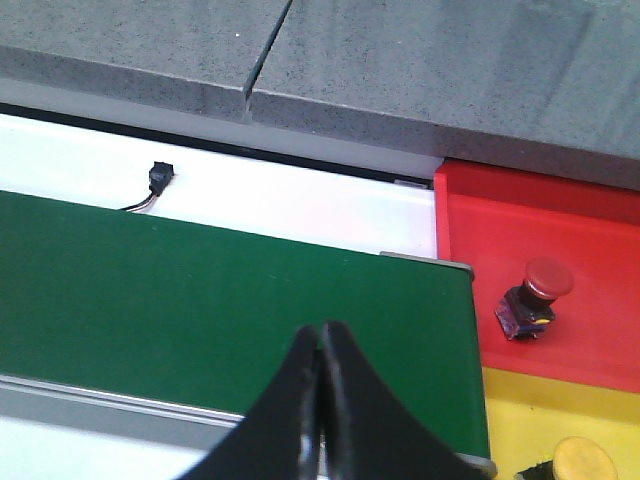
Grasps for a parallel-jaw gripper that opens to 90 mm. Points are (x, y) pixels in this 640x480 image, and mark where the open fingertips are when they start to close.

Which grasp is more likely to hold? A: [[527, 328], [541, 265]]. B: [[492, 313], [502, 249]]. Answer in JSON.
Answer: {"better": "A", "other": "slips"}

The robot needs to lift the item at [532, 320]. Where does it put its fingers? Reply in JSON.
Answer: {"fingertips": [[503, 276], [568, 318]]}

